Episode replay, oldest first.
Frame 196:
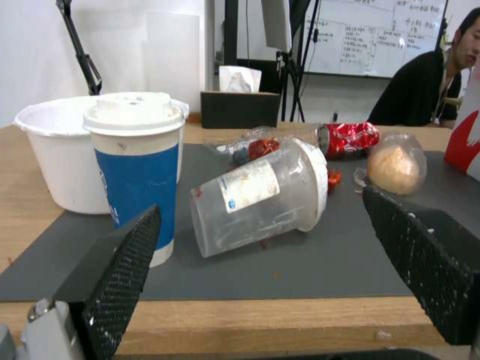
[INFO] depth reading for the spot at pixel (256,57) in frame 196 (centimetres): 239.7
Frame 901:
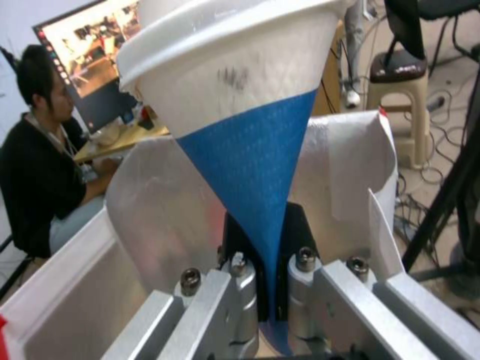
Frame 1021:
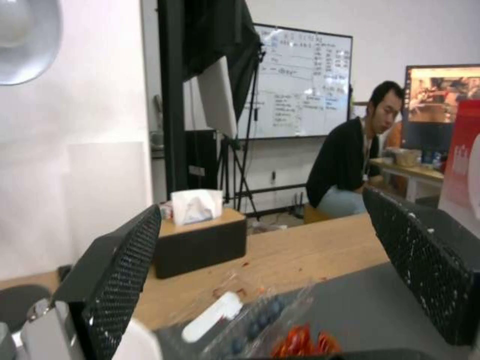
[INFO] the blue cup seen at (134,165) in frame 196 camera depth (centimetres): 20.6
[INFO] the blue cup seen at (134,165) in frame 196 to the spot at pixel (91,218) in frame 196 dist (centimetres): 15.5
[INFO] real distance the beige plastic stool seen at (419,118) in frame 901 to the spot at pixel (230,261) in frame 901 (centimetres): 166.7
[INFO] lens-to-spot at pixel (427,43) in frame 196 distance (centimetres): 243.4
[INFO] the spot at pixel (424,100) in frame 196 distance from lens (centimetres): 158.0
